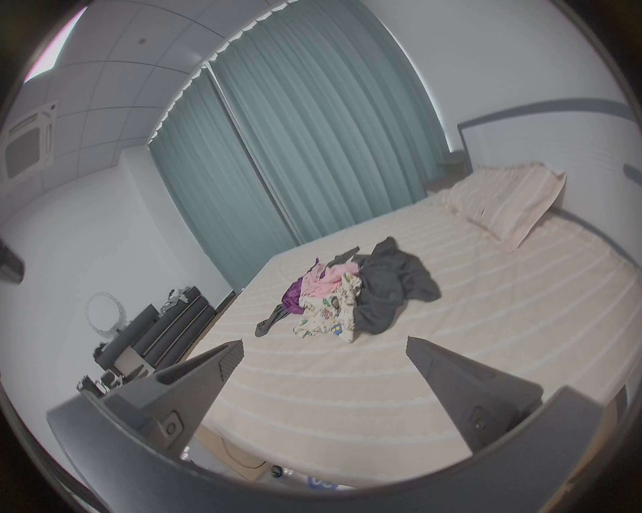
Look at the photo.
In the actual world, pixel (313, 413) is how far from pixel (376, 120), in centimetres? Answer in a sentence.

The distance of pixel (313, 413) from pixel (376, 120) is about 185.1cm.

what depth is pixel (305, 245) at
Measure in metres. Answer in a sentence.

From the lens, pixel (305, 245) is about 1.579m away.

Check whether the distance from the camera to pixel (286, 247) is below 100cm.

no

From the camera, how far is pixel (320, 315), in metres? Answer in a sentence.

In this image, the depth of pixel (320, 315) is roughly 0.577m.

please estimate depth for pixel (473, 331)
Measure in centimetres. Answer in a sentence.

Along the camera's viewing axis, pixel (473, 331) is 29.8cm out.

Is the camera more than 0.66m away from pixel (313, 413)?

no

